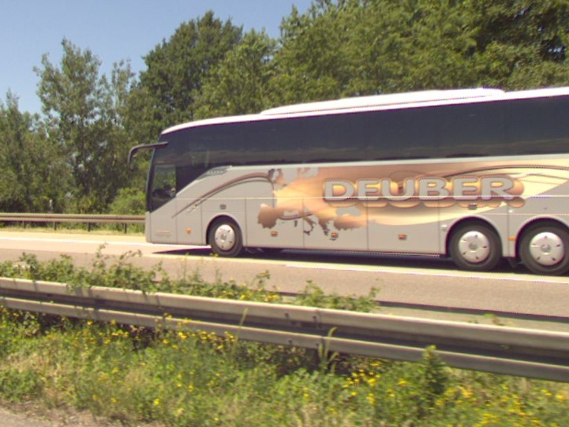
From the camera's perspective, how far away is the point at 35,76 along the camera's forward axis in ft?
126

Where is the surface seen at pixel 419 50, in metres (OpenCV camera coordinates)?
(5.11, -6.18, 31.81)

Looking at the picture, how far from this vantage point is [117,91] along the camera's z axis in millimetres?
41334

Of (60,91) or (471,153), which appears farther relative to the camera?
(60,91)

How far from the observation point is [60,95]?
1560 inches

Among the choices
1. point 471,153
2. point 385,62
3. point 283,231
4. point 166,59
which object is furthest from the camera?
point 166,59

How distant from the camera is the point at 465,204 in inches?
656

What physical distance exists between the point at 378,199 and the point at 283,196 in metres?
2.34

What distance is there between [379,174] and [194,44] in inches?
2045

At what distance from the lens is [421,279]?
15.1m

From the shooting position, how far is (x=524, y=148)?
1595 centimetres

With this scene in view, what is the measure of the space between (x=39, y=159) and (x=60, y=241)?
15861 mm

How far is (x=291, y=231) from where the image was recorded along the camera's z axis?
733 inches

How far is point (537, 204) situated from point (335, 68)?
679 inches

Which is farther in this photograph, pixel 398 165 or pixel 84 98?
pixel 84 98

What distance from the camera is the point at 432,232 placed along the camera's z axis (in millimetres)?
16989

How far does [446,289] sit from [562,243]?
11.7 ft

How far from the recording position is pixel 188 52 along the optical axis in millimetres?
62680

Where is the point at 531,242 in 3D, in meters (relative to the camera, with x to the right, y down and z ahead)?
(4.61, 0.52, 16.07)

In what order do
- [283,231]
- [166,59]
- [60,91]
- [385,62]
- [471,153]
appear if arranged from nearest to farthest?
1. [471,153]
2. [283,231]
3. [385,62]
4. [60,91]
5. [166,59]

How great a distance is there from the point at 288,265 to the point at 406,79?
1414 cm

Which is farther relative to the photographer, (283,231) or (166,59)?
(166,59)

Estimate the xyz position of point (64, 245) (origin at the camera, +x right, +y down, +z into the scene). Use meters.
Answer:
(-7.17, 1.01, 24.97)
